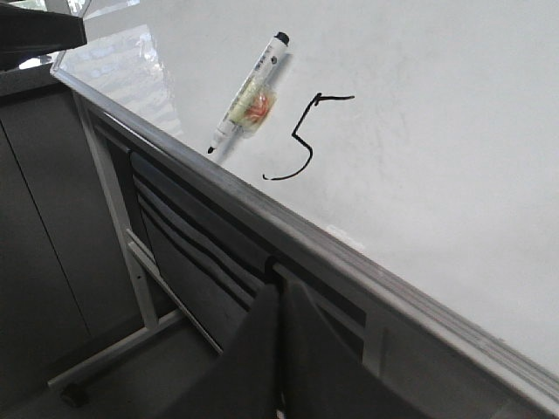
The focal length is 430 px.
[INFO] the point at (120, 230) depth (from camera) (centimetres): 108
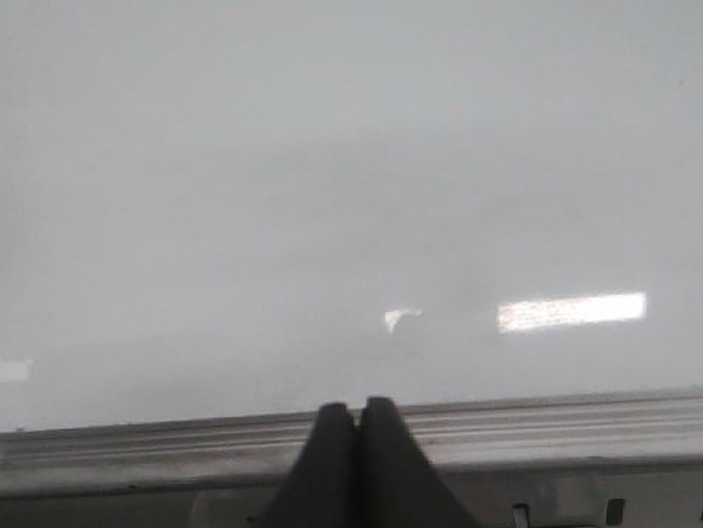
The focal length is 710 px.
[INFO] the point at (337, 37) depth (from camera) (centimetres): 21
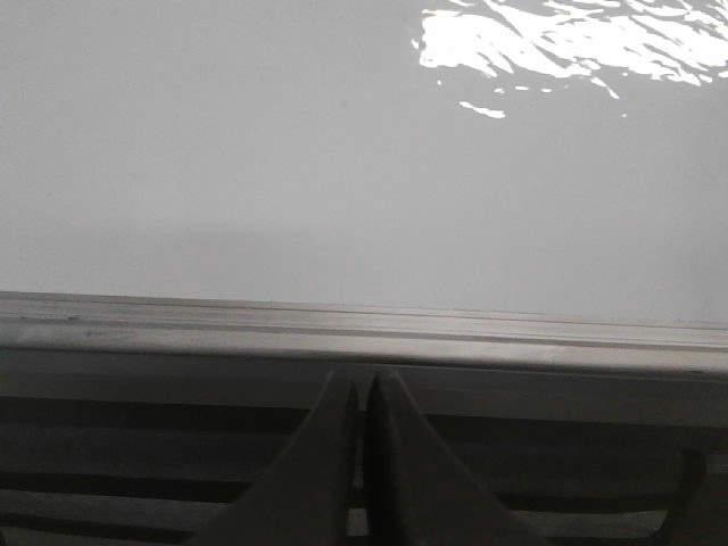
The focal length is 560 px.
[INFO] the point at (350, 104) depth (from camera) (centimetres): 22
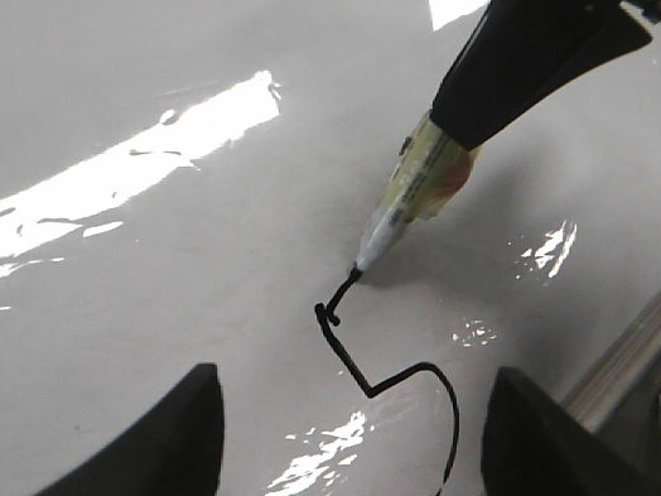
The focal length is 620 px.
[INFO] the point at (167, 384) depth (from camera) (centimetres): 23
